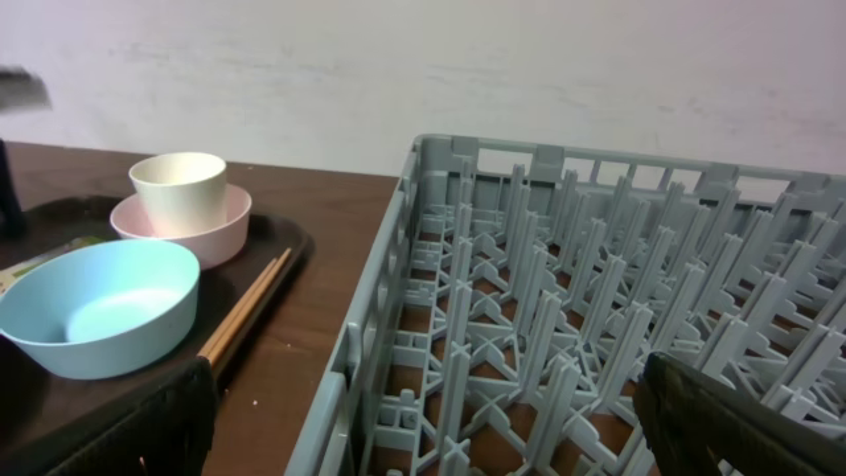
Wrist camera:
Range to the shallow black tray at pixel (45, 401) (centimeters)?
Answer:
26.5 centimeters
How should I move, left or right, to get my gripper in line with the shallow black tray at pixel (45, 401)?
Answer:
Left
